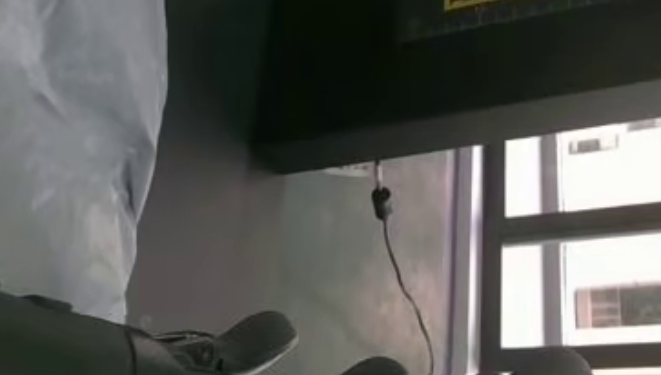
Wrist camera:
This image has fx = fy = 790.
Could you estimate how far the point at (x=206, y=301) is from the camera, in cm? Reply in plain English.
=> The point at (x=206, y=301) lies at roughly 40.7 cm from the camera.
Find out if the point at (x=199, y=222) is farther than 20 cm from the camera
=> yep
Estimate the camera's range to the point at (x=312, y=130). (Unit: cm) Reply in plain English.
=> The point at (x=312, y=130) sits 44.0 cm from the camera.
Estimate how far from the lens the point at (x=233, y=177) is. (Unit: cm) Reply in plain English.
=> The point at (x=233, y=177) has a depth from the camera of 43.8 cm.
